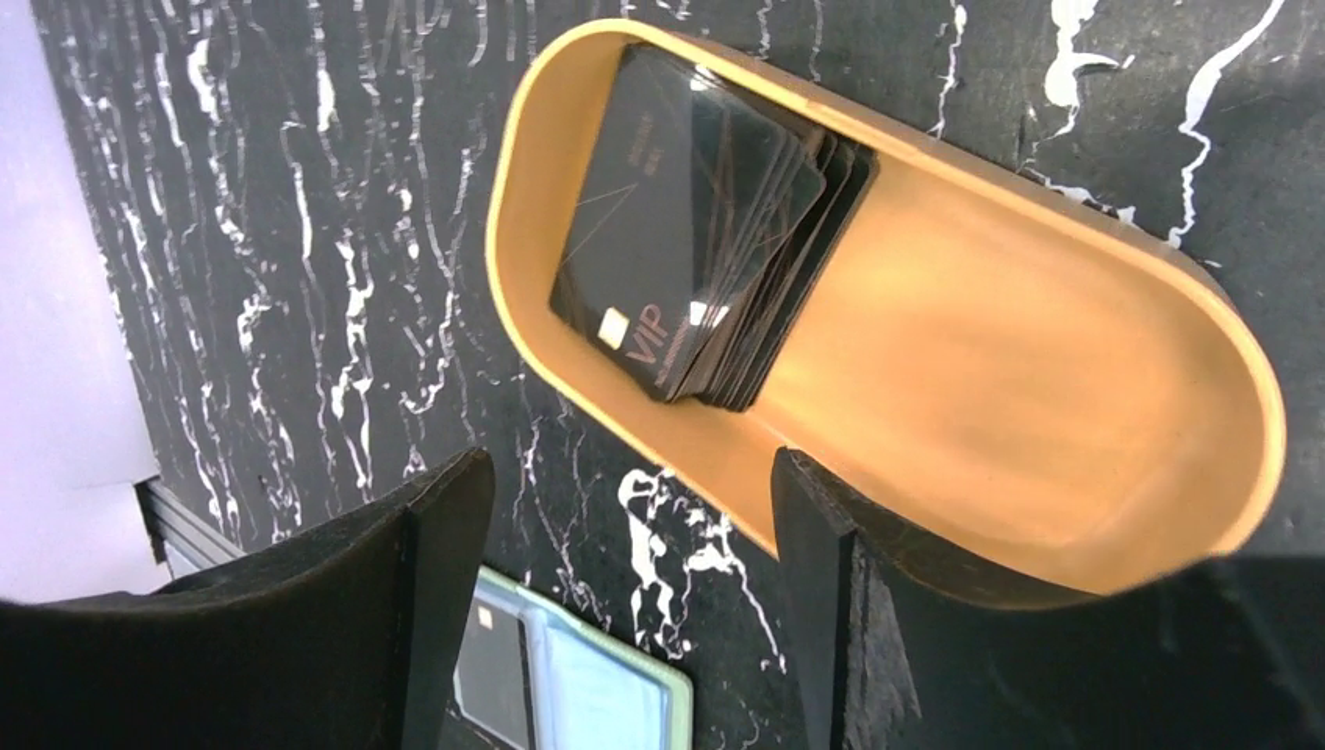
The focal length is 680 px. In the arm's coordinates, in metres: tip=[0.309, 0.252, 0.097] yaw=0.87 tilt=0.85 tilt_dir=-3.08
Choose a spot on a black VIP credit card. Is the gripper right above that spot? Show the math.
Black VIP credit card: pixel (719, 191)
Going straight down, the gripper lands at: (782, 384)
Offset right in the picture ~ -0.007 m
Offset up in the picture ~ 0.055 m
Picture right, in the arm's axes = (cos(yaw), sin(yaw)) = (cos(0.87), sin(0.87)) = (0.645, 0.764)
Picture up, in the arm's axes = (-sin(yaw), cos(yaw)) = (-0.764, 0.645)
Move = offset right * picture right + offset up * picture up = -0.007 * (0.645, 0.764) + 0.055 * (-0.764, 0.645) = (-0.047, 0.030) m
Goal = tip + move = (0.309, 0.252) + (-0.047, 0.030) = (0.262, 0.282) m
Distance to move = sqrt((-0.047)**2 + 0.030**2) = 0.056 m
Lined up (within 0.02 m)? 0.056 >= 0.02, so no
